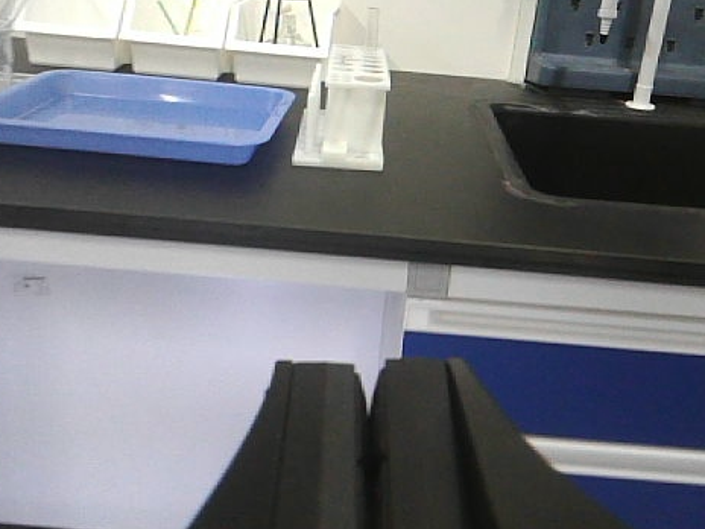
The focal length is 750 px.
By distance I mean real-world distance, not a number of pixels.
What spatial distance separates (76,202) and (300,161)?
238 mm

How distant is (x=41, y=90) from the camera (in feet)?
3.099

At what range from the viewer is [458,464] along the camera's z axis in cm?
9.6

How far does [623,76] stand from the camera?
1211mm

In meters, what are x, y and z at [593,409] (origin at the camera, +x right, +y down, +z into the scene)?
(0.237, 0.143, 0.751)

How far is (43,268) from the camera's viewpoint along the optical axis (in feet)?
3.684

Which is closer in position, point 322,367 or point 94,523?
point 322,367

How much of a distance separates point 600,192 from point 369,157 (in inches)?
20.53

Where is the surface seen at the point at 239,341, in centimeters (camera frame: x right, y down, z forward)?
(-17.2, 11.7, 115.9)

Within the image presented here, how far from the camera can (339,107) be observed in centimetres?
81.6

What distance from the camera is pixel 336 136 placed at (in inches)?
32.65

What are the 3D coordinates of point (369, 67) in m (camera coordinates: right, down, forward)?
(0.020, -0.226, 0.849)

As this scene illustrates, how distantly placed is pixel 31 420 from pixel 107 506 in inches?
7.81

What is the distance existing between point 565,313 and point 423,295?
135 mm

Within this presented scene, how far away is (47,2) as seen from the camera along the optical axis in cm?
118.6

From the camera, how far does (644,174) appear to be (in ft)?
3.849

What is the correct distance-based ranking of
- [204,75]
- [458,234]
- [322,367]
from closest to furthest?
[322,367] < [458,234] < [204,75]

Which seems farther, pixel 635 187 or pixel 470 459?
pixel 635 187

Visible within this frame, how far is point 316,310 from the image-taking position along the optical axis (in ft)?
3.718

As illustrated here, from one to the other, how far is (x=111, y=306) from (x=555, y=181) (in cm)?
71.0

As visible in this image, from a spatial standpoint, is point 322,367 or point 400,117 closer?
point 322,367

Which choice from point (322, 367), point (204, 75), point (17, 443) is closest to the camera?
point (322, 367)

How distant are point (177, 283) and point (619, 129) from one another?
27.99 inches
